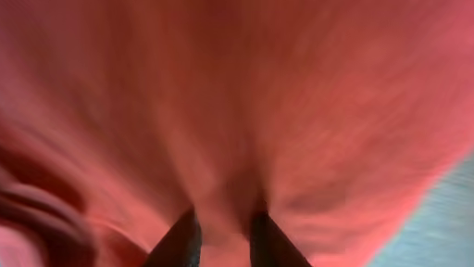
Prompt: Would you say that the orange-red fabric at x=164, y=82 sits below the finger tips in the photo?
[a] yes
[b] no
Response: b

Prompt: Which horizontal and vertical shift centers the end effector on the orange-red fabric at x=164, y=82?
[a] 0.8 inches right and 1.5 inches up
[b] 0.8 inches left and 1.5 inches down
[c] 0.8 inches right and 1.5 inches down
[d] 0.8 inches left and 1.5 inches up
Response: d

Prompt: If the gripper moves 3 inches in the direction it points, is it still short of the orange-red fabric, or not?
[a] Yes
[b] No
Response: b

